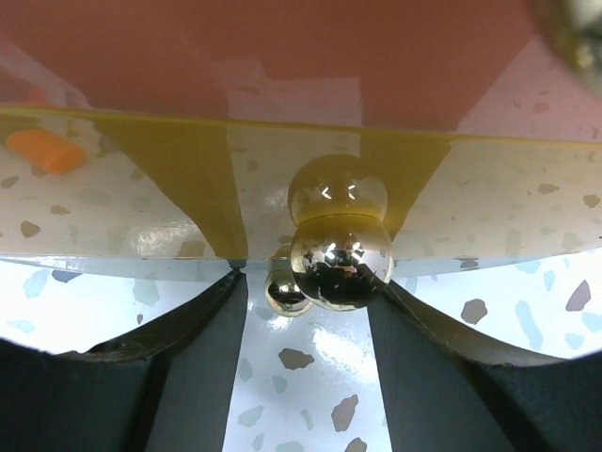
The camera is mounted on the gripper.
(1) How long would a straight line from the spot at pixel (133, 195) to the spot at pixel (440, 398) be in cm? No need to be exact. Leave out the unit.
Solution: 9
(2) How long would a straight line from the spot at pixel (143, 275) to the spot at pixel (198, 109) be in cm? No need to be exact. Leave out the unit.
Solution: 16
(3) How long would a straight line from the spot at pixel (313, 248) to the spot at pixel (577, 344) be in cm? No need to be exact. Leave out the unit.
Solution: 23
